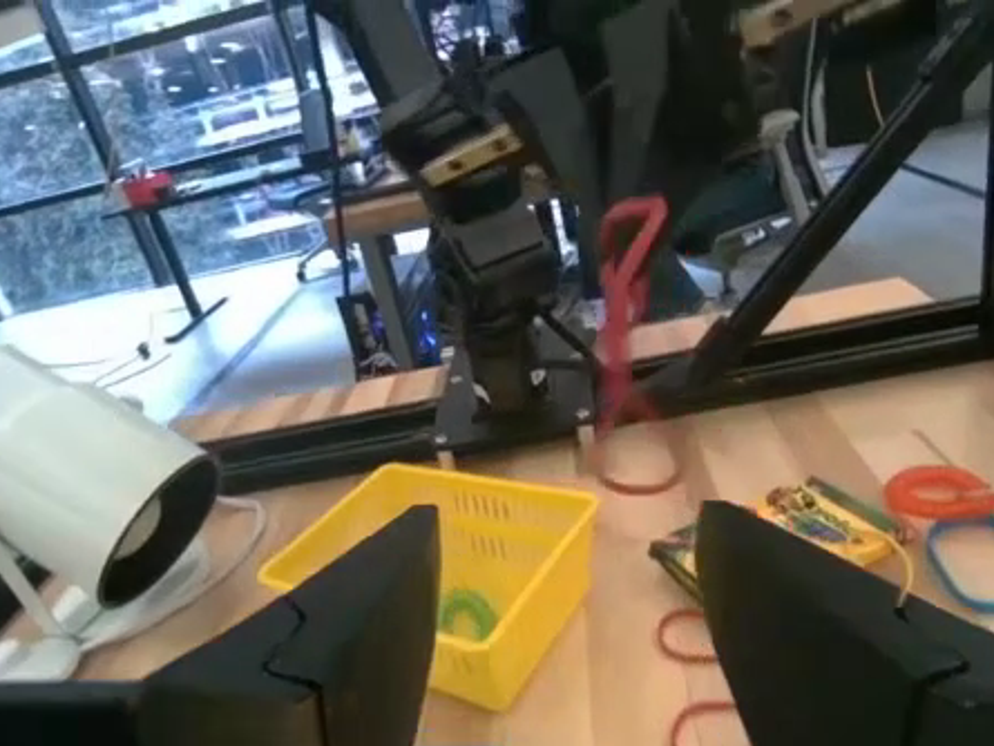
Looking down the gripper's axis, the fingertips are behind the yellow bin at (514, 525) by 26cm.
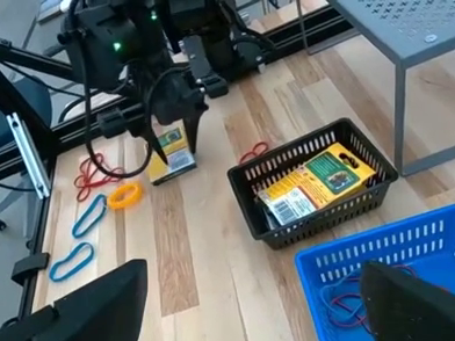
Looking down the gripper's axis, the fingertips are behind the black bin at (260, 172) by 35cm.
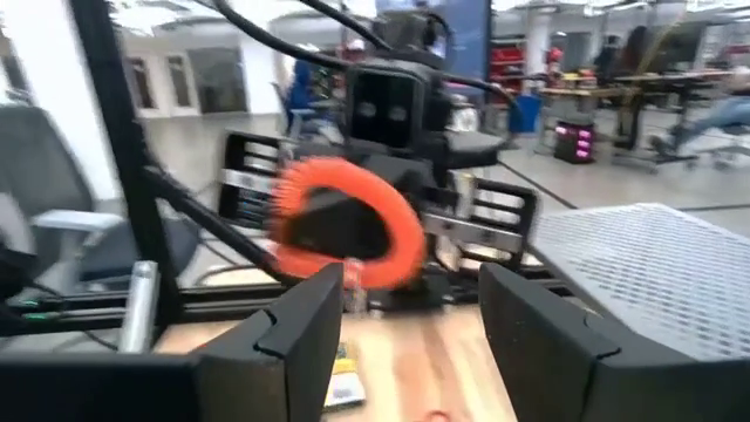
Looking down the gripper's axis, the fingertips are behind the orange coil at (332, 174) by 3cm.
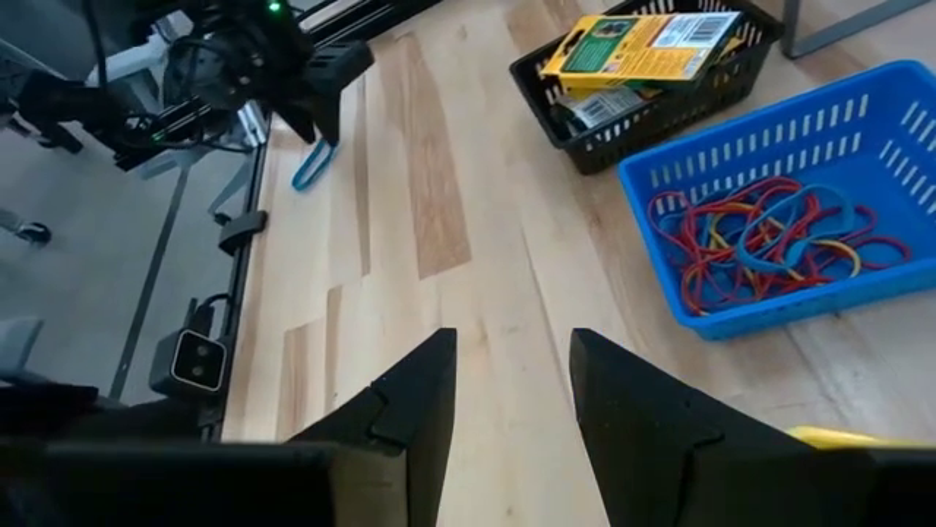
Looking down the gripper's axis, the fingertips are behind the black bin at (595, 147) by 24cm.
